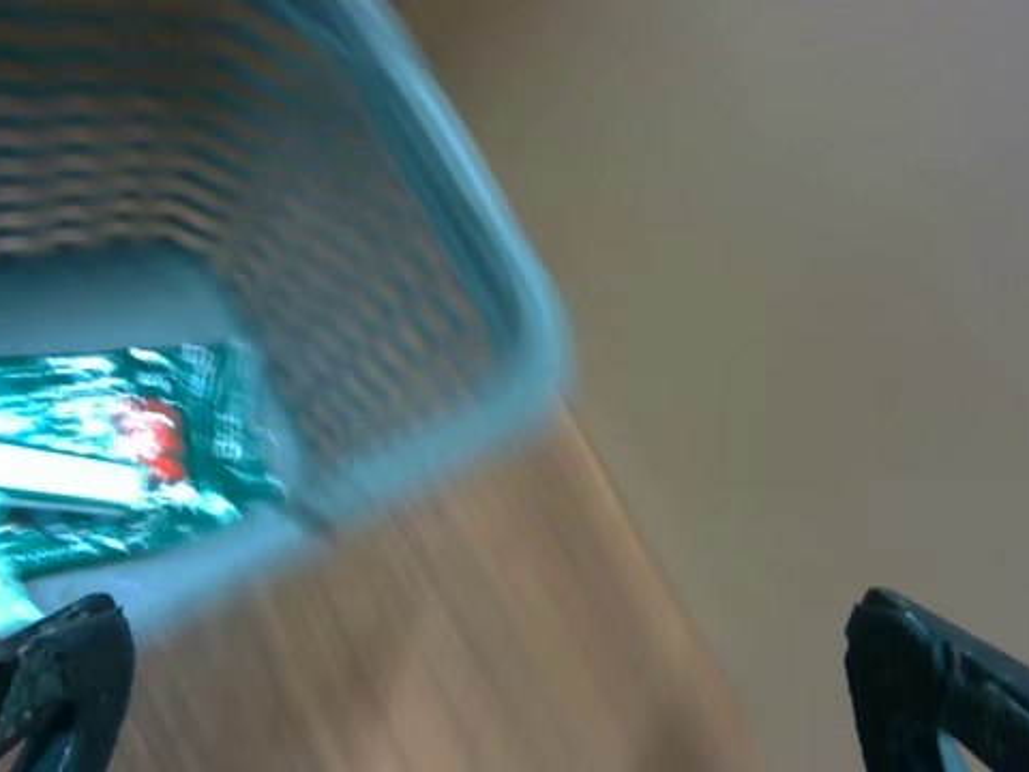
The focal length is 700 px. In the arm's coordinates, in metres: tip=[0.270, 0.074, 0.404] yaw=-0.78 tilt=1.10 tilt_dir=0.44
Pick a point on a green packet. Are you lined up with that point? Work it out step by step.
Green packet: pixel (112, 438)
Spot straight below the gripper: (92, 747)
Error right in the image ≈ -0.032 m (as if seen from straight overhead; perspective puts the point's pixel right of the landing spot)
Error up in the image ≈ 0.172 m
Image right, in the arm's axes = (cos(yaw), sin(yaw)) = (cos(-0.78), sin(-0.78)) = (0.711, -0.703)
Image up, in the arm's axes = (-sin(yaw), cos(yaw)) = (0.703, 0.711)
Move = error right × image right + error up × image up = -0.032 × (0.711, -0.703) + 0.172 × (0.703, 0.711) = (0.098, 0.145) m
Target = tip + move = (0.270, 0.074) + (0.098, 0.145) = (0.368, 0.219) m
Distance to move = √(0.098² + 0.145²) = 0.175 m
Lined up (within 0.02 m)? 0.175 ≥ 0.02, so no
